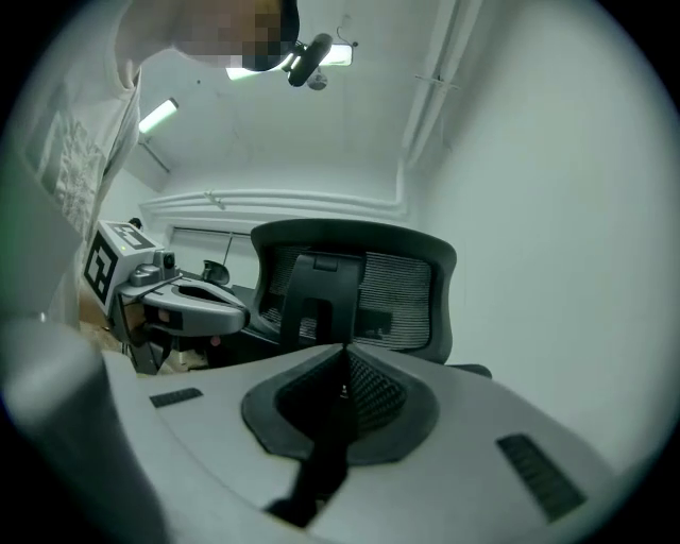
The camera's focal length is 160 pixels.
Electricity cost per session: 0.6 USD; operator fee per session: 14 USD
Could you work out the distance between the backrest @ <397, 286> and the spot at pixel <201, 310>? No need to be exact.
Answer:
181 millimetres
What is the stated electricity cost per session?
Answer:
The electricity cost per session is 0.6 USD.
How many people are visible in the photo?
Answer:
One person
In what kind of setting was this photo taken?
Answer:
An indoor room with white walls
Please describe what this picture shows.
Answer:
A fisheye view from a grey gripper shows a black mesh office chair near a white wall, with a person in a light-coloured shirt and another gripper-like device bearing a black-and-white marker on the left.
